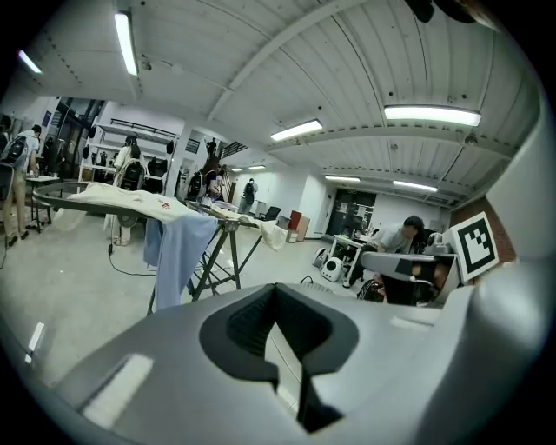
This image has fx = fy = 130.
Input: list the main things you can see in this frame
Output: An ironing board with cloth on it, black gripper jaws, a black-and-white square marker, several people, desks and ceiling lights.
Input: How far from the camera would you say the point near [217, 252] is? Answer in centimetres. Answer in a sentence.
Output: I'd say 54 centimetres.
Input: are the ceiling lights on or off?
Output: on
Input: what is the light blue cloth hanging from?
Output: The light blue cloth is hanging over the edge of the ironing board.
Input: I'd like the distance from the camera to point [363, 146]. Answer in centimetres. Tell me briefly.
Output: About 245 centimetres.
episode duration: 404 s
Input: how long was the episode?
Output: 404 s
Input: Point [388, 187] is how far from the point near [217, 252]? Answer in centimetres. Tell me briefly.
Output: Approximately 525 centimetres.
